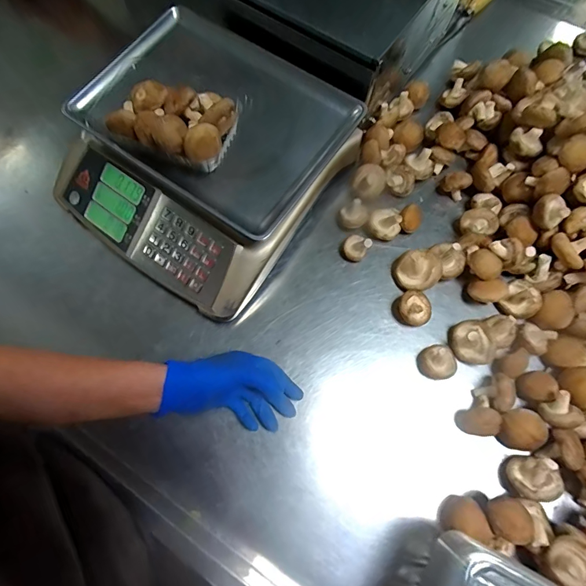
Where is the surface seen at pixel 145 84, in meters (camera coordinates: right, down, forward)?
(-0.181, -0.255, 0.451)

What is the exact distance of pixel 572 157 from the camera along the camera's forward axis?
1.720 ft

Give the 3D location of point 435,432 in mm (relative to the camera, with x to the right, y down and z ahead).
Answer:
(184, 180, 502)

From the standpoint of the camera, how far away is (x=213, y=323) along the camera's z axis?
530 mm

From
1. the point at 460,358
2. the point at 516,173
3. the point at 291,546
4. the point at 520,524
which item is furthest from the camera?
the point at 516,173

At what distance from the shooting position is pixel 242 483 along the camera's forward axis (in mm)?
469

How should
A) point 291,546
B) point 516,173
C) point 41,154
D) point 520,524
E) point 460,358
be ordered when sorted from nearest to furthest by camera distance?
point 520,524 < point 291,546 < point 460,358 < point 516,173 < point 41,154

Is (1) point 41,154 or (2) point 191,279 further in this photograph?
(1) point 41,154

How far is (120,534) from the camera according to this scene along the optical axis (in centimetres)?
36.8

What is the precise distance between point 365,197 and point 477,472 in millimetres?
402

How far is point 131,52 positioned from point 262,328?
0.44 meters

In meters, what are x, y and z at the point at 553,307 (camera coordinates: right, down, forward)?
(0.340, 0.018, 0.512)

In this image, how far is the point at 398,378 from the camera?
0.52 m

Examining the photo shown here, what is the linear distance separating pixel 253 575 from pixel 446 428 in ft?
0.96

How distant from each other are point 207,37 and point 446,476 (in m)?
0.68

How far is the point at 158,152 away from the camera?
450mm

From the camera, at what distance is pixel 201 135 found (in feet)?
1.35

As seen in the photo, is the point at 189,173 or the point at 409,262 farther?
the point at 409,262

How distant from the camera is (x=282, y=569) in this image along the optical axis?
44.5 cm

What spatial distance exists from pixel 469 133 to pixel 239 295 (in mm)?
444

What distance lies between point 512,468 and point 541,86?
0.58 m

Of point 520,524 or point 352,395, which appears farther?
point 352,395

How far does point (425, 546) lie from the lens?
0.45 m
